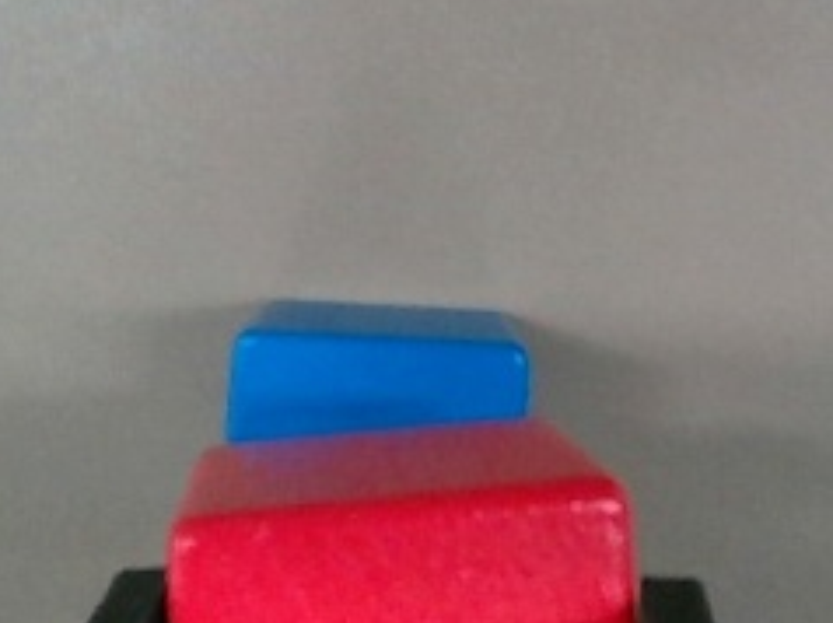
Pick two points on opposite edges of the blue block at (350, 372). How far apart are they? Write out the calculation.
Physical size ≈ 4.8 cm
Edge pixels: (229, 372), (530, 372)
Apparent size = 530 - 229 = 301 px
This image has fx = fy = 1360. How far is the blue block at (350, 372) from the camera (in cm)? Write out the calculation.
Distance from the camera = focal length · physical size / apparent size = 1360 · 4.8 / 301 = 21.7 cm
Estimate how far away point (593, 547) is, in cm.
14.7
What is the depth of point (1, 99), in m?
0.27
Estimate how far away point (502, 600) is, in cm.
14.5
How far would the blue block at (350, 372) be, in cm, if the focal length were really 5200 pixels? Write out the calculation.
Distance from the camera = focal length · physical size / apparent size = 5200 · 4.8 / 301 = 82.9 cm
